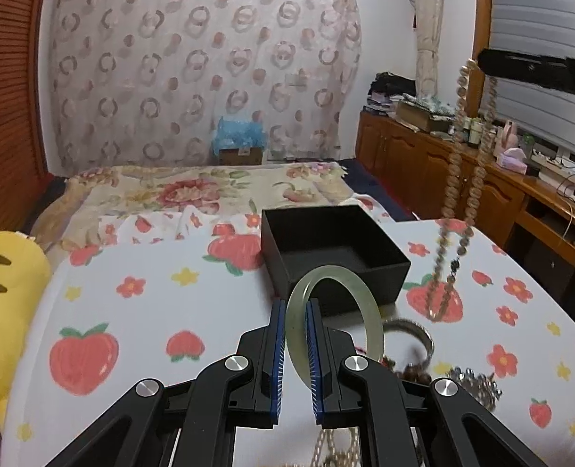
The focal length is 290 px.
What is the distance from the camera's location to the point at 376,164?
212.6 centimetres

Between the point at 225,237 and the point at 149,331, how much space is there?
0.572ft

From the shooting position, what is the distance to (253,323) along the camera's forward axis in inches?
10.57

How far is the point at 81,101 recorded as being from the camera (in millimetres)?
1507

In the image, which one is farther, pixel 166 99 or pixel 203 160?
pixel 203 160

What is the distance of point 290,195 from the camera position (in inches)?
47.61

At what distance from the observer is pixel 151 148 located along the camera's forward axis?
1875mm

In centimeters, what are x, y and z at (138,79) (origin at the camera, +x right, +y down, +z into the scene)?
(-102.6, -104.6, 158.8)

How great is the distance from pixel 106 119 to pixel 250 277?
2.010 metres

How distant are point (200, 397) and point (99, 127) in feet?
7.282

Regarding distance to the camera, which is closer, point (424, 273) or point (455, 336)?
point (455, 336)

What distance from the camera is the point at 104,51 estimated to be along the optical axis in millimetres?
1384

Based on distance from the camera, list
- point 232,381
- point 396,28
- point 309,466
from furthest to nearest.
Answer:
point 396,28, point 309,466, point 232,381

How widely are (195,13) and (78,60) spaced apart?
34.63 inches

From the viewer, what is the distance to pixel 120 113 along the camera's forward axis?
5.458ft

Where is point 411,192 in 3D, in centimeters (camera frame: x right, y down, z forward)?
(81.7, -26.8, 177.8)

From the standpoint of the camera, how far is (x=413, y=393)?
0.228 ft

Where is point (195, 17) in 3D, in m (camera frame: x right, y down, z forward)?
(-0.631, -1.458, 1.484)

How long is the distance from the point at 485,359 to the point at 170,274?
361mm

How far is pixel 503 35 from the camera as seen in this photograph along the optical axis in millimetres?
1170

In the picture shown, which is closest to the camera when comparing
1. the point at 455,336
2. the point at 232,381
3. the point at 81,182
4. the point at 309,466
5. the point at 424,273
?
the point at 232,381

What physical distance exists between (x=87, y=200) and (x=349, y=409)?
118.6cm

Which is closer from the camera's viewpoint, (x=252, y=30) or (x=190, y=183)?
(x=190, y=183)
